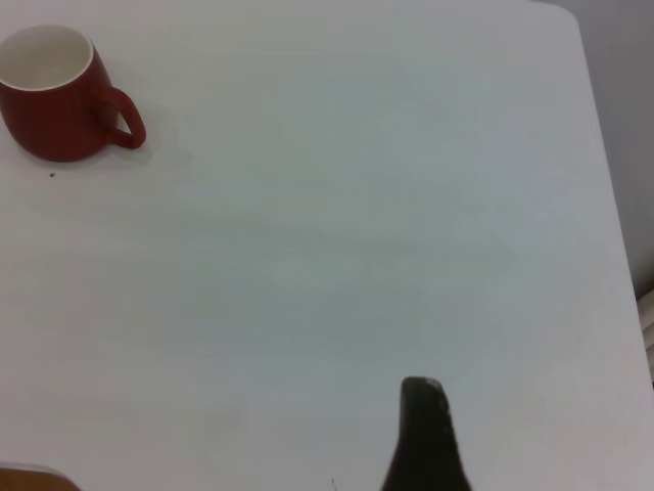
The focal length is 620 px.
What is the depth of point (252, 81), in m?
0.608
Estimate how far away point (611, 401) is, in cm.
47.3
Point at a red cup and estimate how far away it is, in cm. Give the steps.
Location: (59, 102)
Opposite edges: (54, 26), (80, 159)
Span in the image = √((80 − 54)² + (159 − 26)²) = 136 px
Physical span ≈ 10.7 cm
Distance from the camera = focal length × physical span / span in the image = 620 × 10.7 / 136 = 48.8 cm
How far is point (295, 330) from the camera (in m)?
0.482
